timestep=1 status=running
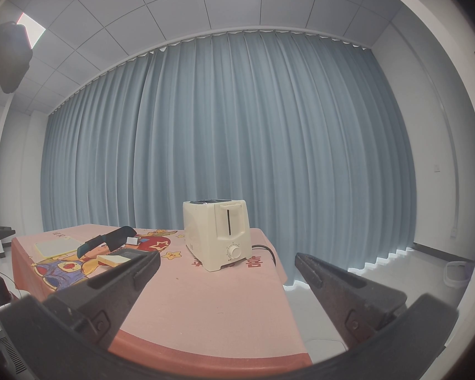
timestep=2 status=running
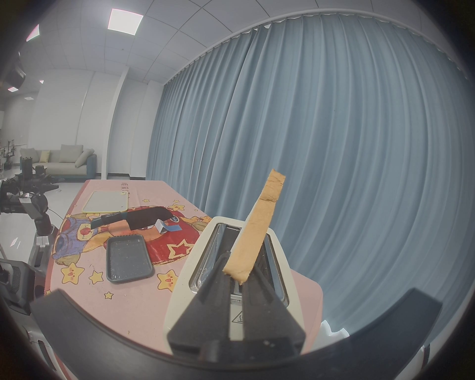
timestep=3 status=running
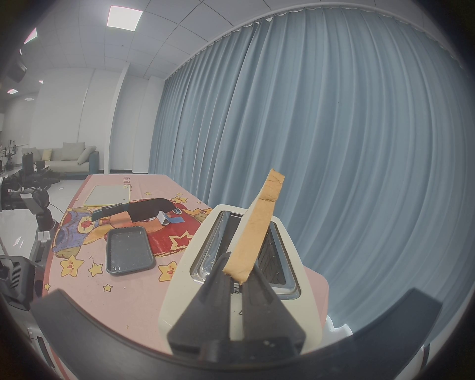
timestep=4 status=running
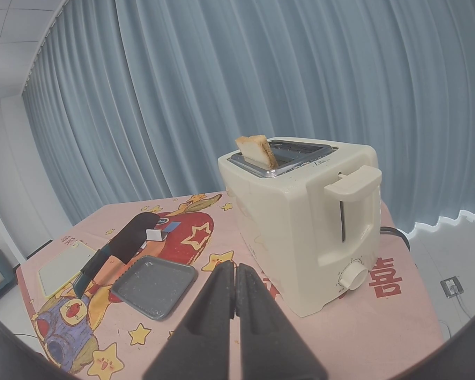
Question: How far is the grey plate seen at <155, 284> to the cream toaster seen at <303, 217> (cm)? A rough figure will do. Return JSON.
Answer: {"result_cm": 29}

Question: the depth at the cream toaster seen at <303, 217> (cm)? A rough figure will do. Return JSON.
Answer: {"result_cm": 13}

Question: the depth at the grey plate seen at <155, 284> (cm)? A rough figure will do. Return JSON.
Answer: {"result_cm": 29}

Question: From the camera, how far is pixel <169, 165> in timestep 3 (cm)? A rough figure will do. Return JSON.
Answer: {"result_cm": 212}

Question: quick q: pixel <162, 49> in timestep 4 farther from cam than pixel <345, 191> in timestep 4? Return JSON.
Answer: {"result": true}

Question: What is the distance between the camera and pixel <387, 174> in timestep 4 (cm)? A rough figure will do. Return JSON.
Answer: {"result_cm": 85}

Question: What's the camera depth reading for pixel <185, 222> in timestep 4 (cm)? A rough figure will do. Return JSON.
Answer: {"result_cm": 47}

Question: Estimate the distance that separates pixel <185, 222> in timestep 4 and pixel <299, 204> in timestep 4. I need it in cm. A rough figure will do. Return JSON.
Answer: {"result_cm": 40}

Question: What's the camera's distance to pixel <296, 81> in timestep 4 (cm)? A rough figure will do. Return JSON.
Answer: {"result_cm": 77}

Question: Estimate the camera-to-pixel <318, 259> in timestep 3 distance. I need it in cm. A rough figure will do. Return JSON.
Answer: {"result_cm": 72}

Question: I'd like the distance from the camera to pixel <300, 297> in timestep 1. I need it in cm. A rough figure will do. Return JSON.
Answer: {"result_cm": 103}

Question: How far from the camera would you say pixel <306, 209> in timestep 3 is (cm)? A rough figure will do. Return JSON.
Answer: {"result_cm": 78}

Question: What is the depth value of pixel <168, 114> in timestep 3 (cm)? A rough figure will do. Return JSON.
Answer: {"result_cm": 226}

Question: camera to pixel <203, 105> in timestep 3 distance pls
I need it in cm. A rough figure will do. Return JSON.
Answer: {"result_cm": 144}

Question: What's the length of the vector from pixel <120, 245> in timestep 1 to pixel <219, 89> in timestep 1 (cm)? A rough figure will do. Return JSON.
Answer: {"result_cm": 143}

